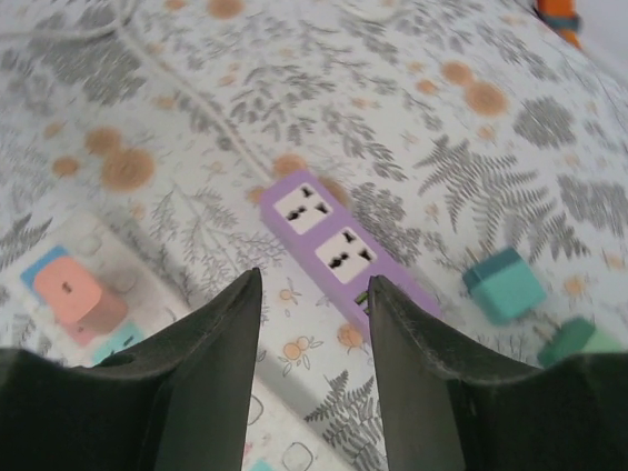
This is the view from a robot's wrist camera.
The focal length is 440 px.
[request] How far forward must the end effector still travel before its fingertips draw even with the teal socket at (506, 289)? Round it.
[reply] approx. 9 centimetres
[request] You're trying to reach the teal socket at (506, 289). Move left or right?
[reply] right
